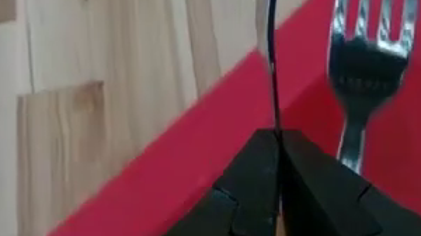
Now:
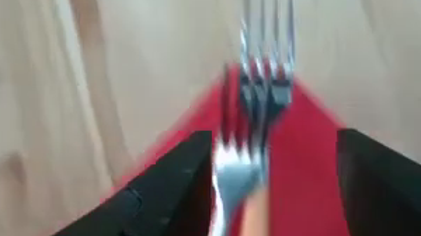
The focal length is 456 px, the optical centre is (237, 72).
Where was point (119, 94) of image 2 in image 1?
[222, 18]
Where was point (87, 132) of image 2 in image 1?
[180, 60]
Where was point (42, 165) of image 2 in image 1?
[126, 93]
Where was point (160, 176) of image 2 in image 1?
on the gripper
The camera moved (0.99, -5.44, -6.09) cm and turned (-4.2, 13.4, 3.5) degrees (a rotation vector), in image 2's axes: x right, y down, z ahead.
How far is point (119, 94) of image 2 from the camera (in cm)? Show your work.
Match in image 1: (222, 18)
Lens distortion: small
Without the rotation = (222, 18) rotated by (4.2, -13.4, -3.5) degrees = (107, -15)
Disparity in y = -15 - 94 = -109 px
Pixels from centre = -15 - 72 = -87 px
Depth = (focal length * move down - pixels from centre * move ahead) / disparity = (456 * (-5.44) - (-87) * (-6.09)) / (-109) = (-2480.64 - 529.83) / (-109) = -3010.47 / (-109) = 27.6 cm
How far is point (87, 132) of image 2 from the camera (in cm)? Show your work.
Match in image 1: (180, 60)
Lens distortion: small
Without the rotation = (180, 60) rotated by (4.2, -13.4, -3.5) degrees = (64, 32)
Disparity in y = 32 - 132 = -100 px
Pixels from centre = 32 - 72 = -40 px
Depth = (focal length * move down - pixels from centre * move ahead) / disparity = (456 * (-5.44) - (-40) * (-6.09)) / (-100) = (-2480.64 - 243.6) / (-100) = -2724.24 / (-100) = 27.2 cm
